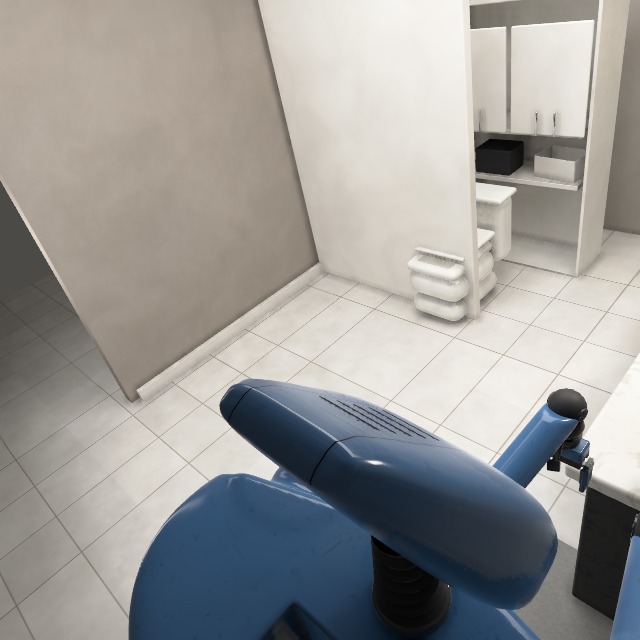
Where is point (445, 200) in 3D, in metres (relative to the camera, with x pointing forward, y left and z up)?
(2.797, -0.665, 0.633)

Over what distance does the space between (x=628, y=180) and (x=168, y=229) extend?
2.877 m

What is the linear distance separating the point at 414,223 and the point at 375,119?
2.010ft

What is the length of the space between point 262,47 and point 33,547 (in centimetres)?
290.3

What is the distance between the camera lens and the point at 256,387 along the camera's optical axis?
34.9 centimetres

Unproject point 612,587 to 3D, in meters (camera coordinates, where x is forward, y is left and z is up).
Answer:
(1.630, -0.903, -0.826)

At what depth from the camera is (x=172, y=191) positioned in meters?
2.948

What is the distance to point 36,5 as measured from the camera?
7.391 ft

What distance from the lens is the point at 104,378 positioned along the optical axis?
11.234ft

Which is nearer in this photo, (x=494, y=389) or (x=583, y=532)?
(x=583, y=532)

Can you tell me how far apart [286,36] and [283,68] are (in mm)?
187

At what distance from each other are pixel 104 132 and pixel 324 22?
1.249 m

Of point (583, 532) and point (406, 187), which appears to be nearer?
point (583, 532)

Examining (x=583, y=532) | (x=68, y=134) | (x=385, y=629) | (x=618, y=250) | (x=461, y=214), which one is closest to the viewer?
(x=385, y=629)

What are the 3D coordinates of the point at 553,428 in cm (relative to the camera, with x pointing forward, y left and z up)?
(105.9, -46.8, -21.8)

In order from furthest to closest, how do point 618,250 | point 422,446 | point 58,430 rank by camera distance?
point 618,250
point 58,430
point 422,446

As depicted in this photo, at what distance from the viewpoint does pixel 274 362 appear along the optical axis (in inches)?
125.93

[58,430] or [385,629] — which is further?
[58,430]

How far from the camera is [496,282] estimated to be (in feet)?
11.144

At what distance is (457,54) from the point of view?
7.600 ft

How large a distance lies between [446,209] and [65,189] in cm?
192.6

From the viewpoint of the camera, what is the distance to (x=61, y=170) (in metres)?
2.511

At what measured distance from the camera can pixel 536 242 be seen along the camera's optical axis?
11.969ft
